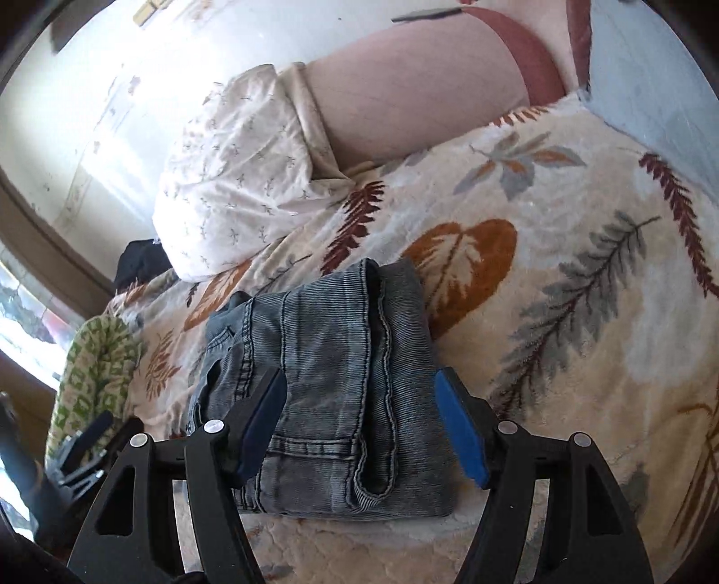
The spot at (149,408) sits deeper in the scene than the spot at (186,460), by 287 mm.
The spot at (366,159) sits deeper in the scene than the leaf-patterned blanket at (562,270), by 233 mm.
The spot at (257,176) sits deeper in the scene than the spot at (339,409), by 179 mm.
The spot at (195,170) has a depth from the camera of 375 mm.
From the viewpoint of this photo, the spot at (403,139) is 369 mm away.
